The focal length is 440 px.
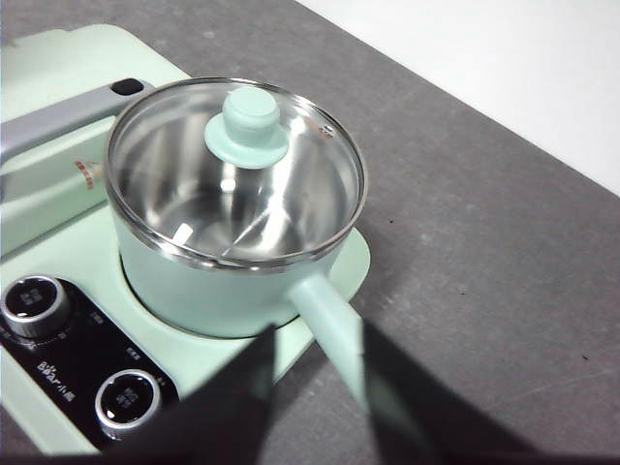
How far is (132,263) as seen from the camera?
10.42 inches

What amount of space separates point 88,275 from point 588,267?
0.507m

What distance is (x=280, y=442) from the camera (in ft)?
1.026

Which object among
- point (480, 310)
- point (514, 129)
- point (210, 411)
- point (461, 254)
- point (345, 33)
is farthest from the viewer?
point (345, 33)

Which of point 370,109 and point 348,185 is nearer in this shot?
point 348,185

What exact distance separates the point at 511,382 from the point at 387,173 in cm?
25.9

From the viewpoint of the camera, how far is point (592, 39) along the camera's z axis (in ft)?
1.735

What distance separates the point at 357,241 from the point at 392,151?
0.220 m

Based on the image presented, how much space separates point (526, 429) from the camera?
0.362m

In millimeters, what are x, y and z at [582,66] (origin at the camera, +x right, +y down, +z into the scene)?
(332, -207, 550)

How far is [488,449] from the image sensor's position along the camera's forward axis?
0.217ft

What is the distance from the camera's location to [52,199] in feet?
0.967

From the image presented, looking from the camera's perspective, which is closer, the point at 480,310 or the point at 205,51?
the point at 480,310

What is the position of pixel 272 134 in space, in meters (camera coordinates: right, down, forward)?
(-0.026, -0.056, 0.250)

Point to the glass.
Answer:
(237, 184)

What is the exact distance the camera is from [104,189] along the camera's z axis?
324mm

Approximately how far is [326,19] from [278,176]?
0.554m

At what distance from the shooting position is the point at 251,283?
23.8 centimetres
